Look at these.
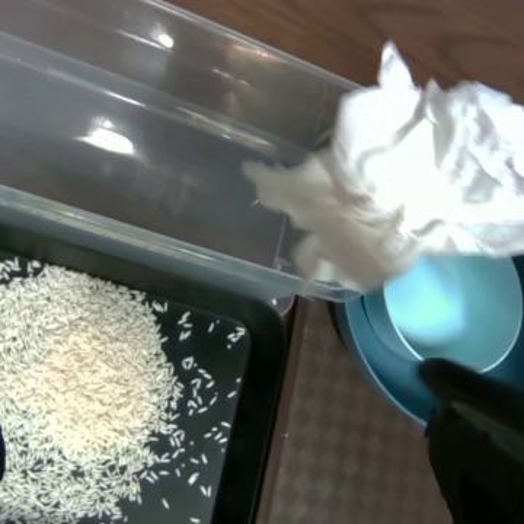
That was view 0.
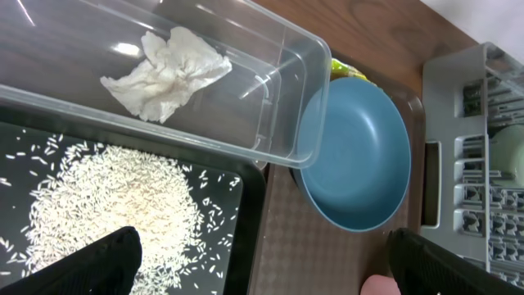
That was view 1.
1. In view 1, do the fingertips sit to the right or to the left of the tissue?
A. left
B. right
B
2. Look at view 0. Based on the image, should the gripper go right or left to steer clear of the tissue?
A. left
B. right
A
